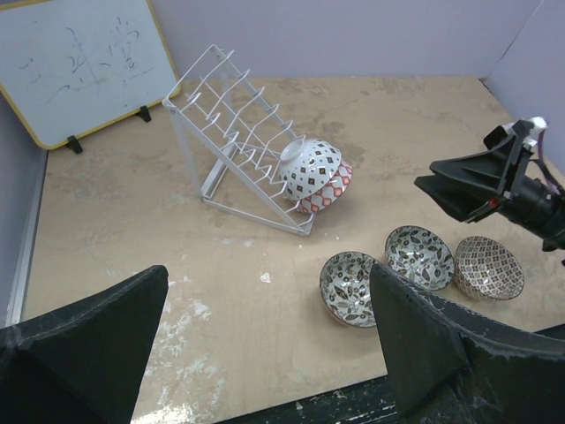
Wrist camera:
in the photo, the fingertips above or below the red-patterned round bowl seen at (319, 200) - below
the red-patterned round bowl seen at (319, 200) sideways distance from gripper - right: 6.2 centimetres
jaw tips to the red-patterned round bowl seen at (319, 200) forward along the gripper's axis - 30.8 centimetres
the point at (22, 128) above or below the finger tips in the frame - above
